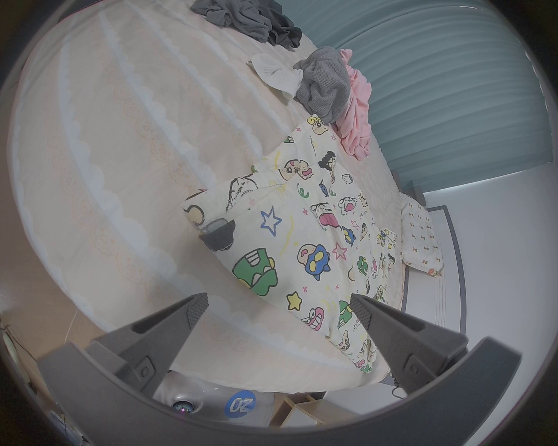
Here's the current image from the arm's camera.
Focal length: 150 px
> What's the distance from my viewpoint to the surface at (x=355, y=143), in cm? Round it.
36 cm.
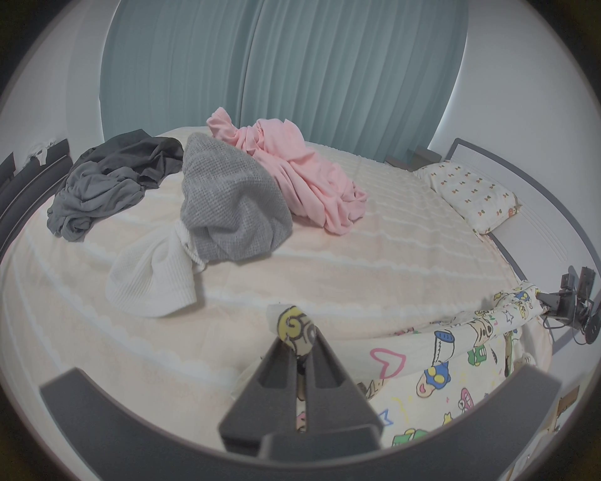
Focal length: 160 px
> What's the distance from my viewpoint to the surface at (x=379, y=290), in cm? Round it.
20 cm.
